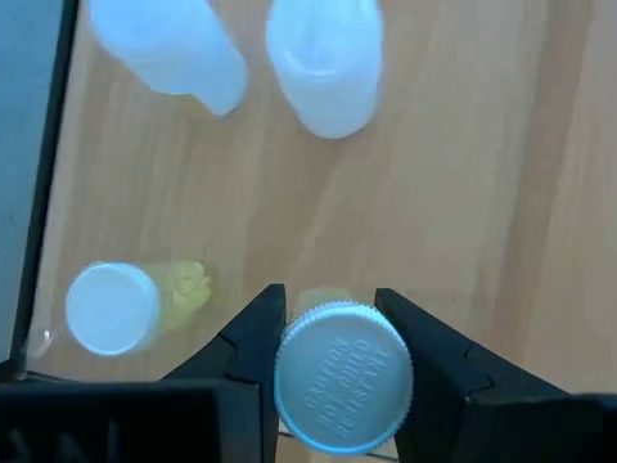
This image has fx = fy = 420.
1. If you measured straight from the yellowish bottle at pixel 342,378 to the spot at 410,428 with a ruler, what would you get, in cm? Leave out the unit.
1.7
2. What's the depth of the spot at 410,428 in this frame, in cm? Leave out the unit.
7.7
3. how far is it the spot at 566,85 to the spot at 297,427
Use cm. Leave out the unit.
20.8
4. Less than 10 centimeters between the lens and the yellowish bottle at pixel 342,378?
Yep
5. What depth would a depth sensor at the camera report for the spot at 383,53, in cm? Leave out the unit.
16.5
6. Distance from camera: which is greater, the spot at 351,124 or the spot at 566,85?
spot at 566,85
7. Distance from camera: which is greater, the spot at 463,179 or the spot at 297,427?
spot at 463,179
